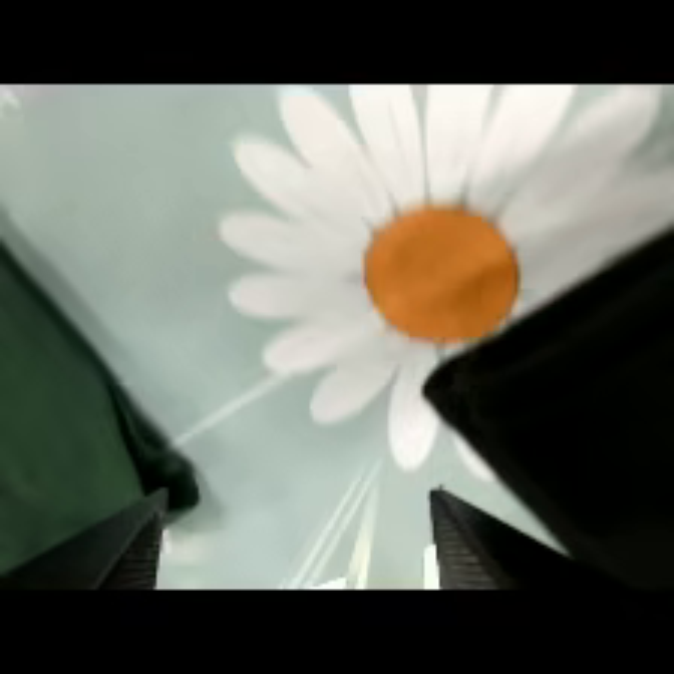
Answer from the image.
Q1. I'd like to know which is nearer the camera: the spot at pixel [488, 525] or the spot at pixel [139, 263].
A1. spot at pixel [488, 525]

Q2. Need the camera-distance difference: the spot at pixel [440, 401] minus the spot at pixel [500, 248]. Measure in cm.
A2. 2.7

Q3. Estimate the distance between the camera and the spot at pixel [513, 151]. Measure in cm.
A3. 15.9

Q4. Does the spot at pixel [263, 567] sit beyond the 50 cm mark from the camera? Yes or no?
A4. no

Q5. From this vantage point, how far off is the spot at pixel [446, 148]? Measure in cm.
A5. 16.5

